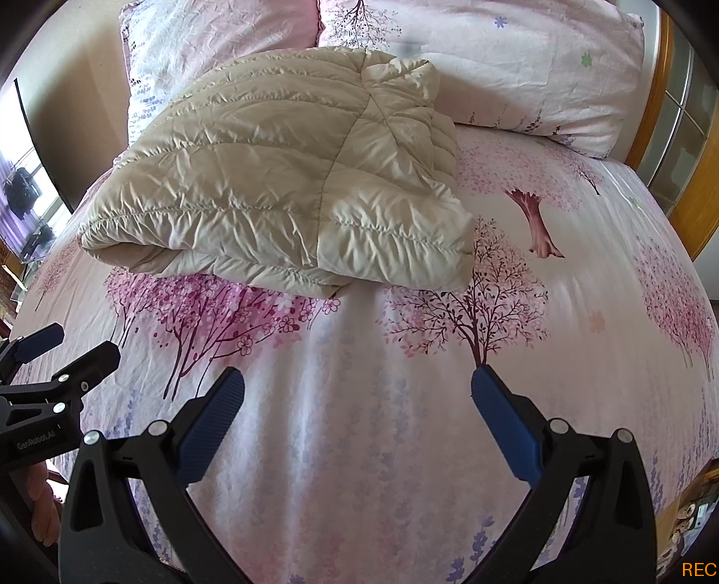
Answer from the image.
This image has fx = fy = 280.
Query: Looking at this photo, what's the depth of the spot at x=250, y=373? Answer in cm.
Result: 14.8
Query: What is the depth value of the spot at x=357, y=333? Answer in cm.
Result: 16.0
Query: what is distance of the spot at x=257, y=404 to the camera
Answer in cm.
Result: 13.8
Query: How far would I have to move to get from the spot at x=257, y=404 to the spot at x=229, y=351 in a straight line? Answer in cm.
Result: 4.0
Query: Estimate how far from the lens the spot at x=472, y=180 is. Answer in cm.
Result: 24.5
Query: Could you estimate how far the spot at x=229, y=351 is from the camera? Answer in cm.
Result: 15.6
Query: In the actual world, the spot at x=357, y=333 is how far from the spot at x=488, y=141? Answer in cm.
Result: 32.4
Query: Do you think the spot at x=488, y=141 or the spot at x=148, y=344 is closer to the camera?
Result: spot at x=148, y=344
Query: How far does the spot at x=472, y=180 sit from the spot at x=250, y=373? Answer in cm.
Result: 25.9
